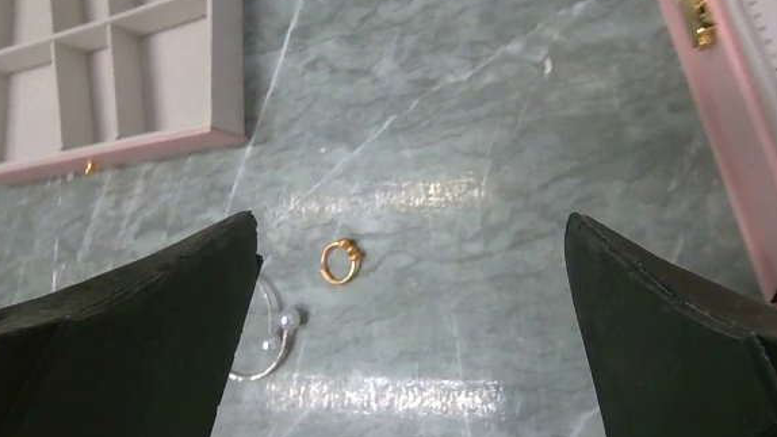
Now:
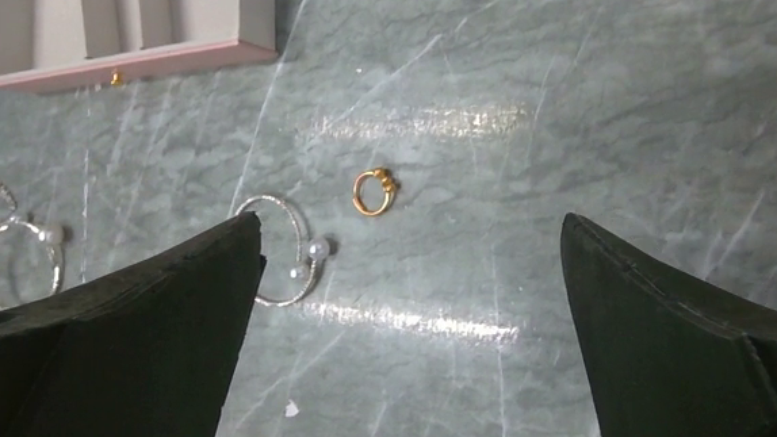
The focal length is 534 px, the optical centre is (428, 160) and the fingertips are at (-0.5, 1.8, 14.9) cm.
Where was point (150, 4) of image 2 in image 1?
[126, 98]
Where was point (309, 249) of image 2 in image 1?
[280, 320]
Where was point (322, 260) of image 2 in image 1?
[293, 330]
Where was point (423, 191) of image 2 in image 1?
[386, 258]
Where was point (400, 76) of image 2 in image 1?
[360, 153]
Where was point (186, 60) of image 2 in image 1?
[159, 147]
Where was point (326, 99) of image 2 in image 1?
[293, 177]
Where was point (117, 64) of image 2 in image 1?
[91, 154]
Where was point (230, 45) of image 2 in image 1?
[203, 132]
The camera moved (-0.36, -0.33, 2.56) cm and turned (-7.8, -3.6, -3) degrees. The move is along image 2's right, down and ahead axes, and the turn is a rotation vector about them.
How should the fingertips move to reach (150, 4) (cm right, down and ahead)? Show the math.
Match in image 1: (126, 98)
Lens distortion: small, but there's too little parallax to triangulate reliably
Depth by eye ≈ 31.0 cm
Right of the camera ≈ -16.3 cm
Down from the camera ≈ -9.2 cm
From the fingertips = (right, down, depth) − fingertips = (-16.3, -9.2, 31.0) − (-0.5, 1.8, 14.9) = (-15.8, -11.0, 16.1) cm
Is that point where the fingertips would close? no
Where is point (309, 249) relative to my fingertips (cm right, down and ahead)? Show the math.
Match in image 1: (280, 320)
Lens distortion: small
With the camera's turn undone = (280, 320) rotated by (7.8, 3.6, 3) degrees = (313, 235)
Parallax in y = 235 − 249 = -14 px
Pixels from centre = 235 − 160 = 75 px
Depth = (focal length × move down − pixels from centre × move ahead) / parallax = (534 × (-0.33) − 75 × 2.56) / (-14) = (-176.22 − 192) / (-14) = -368.22 / (-14) = 26.3 cm
Right of the camera = (x − centre x) × depth / focal length = (309 − 428) × 26.3 / 534 = -5.9 cm
Down from the camera = (y − centre y) × depth / focal length = (249 − 160) × 26.3 / 534 = 4.4 cm
From the fingertips = (right, down, depth) − fingertips = (-5.9, 4.4, 26.3) − (-0.5, 1.8, 14.9) = (-5.4, 2.6, 11.4) cm
Is that point where the fingertips would close? no
